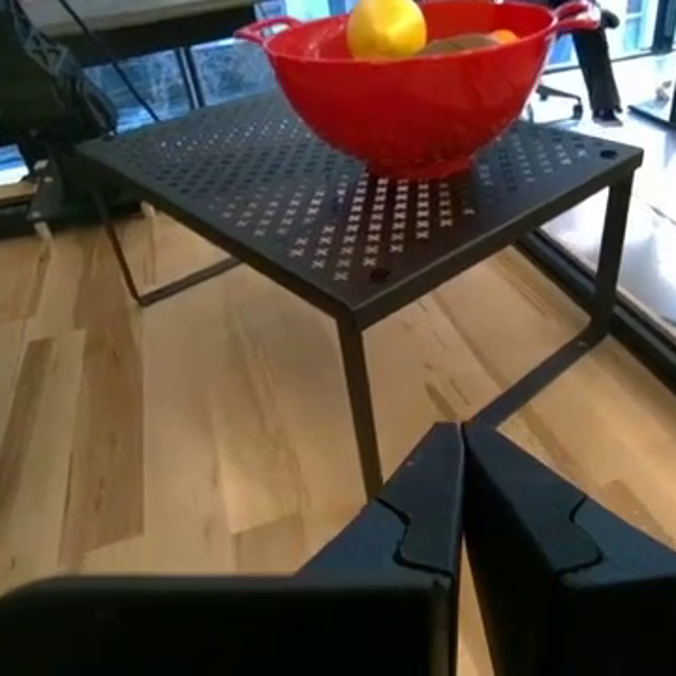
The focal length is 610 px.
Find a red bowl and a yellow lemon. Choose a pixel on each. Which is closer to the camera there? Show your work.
Red bowl: at (412, 111), depth ~ 27.7 cm
Yellow lemon: at (387, 27), depth ~ 31.1 cm
Compare the depths: 27.7 < 31.1
Answer: red bowl
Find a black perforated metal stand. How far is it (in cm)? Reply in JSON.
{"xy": [357, 237], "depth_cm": 28.5}
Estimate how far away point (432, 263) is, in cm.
26.1
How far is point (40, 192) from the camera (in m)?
0.66
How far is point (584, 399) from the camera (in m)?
0.38
